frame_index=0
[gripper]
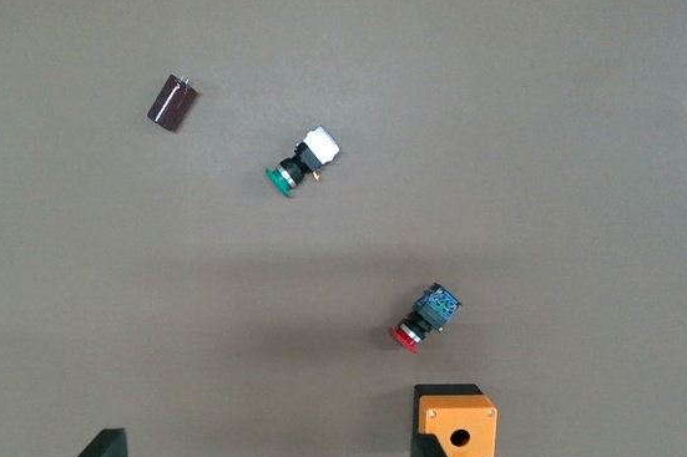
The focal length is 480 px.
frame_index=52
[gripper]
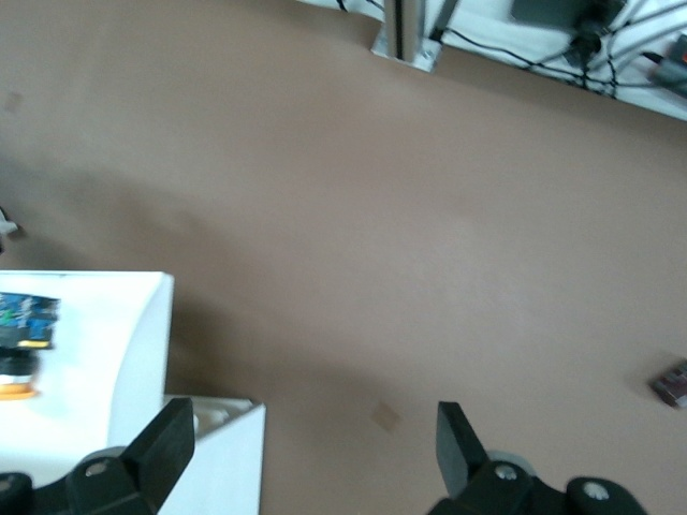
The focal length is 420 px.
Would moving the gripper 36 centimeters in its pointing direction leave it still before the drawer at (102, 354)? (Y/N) N
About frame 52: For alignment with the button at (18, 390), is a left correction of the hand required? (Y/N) Y
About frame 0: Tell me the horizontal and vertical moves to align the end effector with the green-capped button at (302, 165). 1.1 centimeters right and 12.5 centimeters up
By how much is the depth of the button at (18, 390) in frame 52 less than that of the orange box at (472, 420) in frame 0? 19.8 centimeters
